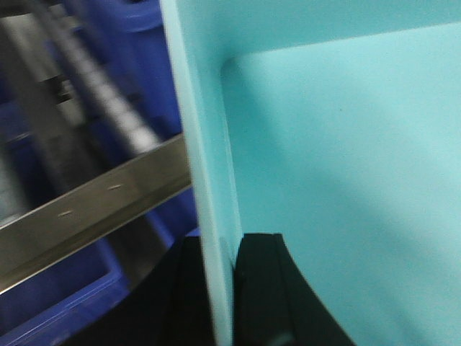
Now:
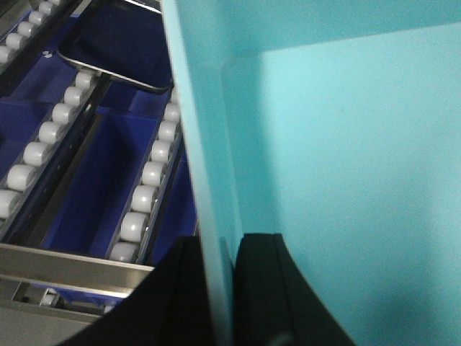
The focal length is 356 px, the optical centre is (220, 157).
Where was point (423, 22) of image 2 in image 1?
[424, 21]
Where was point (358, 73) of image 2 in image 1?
[359, 72]
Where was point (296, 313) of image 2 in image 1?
on the gripper
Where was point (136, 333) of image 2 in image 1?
on the gripper
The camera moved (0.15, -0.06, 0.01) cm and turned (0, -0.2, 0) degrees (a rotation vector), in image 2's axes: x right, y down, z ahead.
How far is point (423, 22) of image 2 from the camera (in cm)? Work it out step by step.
Same point in image 1: (424, 21)
Lens distortion: small
With the camera's turn undone = (424, 21) rotated by (0, 0.2, 0) degrees = (426, 21)
Parallax in x = 426 - 423 = 3 px, too small to triangulate
Estimated depth ~ 18.6 cm
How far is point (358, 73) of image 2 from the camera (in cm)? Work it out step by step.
Same point in image 1: (359, 72)
Lens distortion: small
With the camera's turn undone = (359, 72) rotated by (0, 0.2, 0) degrees = (360, 72)
Parallax in x = 360 - 358 = 2 px, too small to triangulate
Estimated depth ~ 18.4 cm
